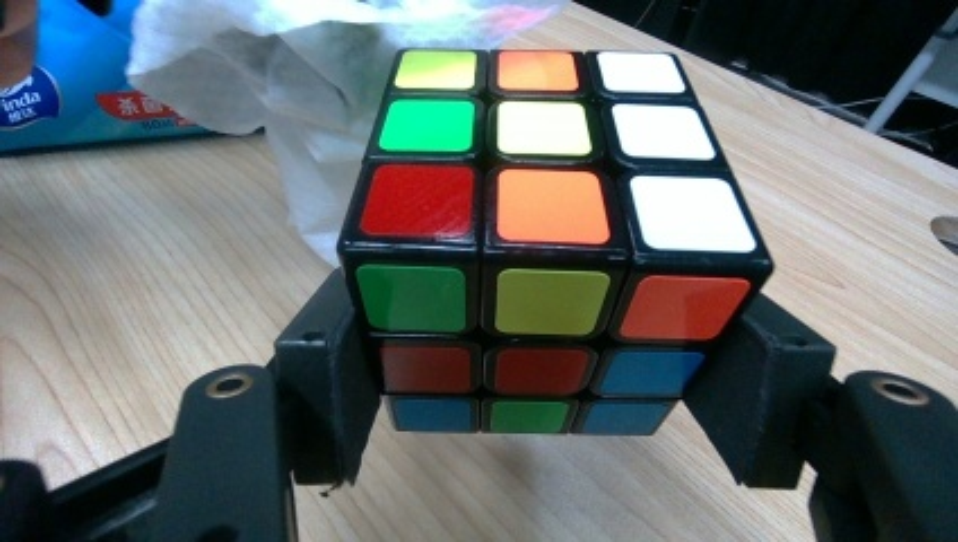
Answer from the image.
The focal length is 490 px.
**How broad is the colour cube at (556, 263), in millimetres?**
Best guess: 56 mm.

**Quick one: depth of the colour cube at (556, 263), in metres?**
It's roughly 0.065 m from the lens.

